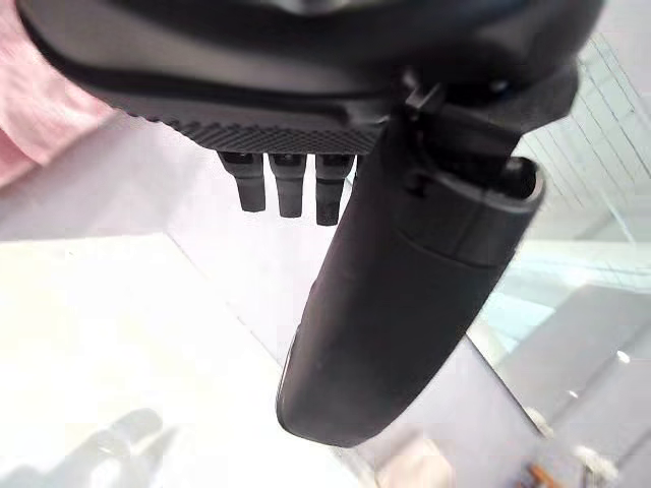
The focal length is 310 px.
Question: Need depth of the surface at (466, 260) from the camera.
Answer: 2in

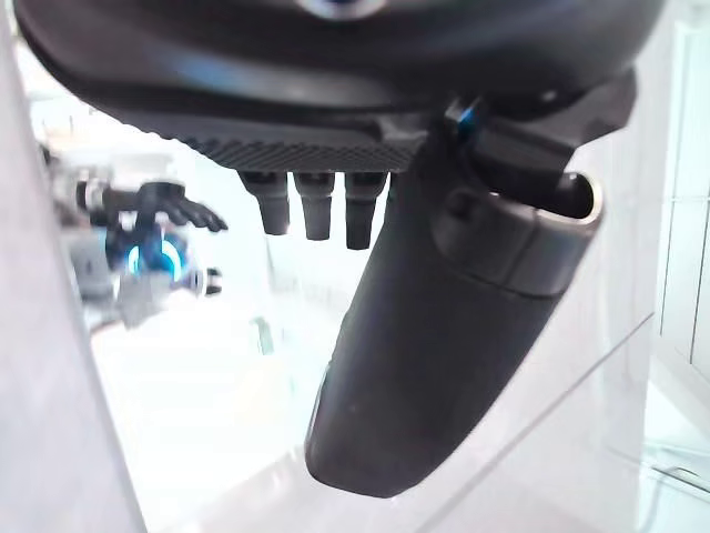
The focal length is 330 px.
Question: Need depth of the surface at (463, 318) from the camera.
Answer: 3in

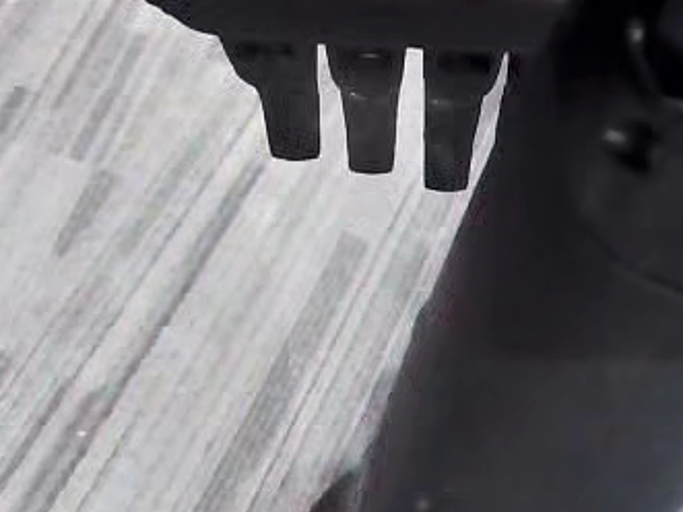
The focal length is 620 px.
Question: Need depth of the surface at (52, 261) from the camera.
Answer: 26in

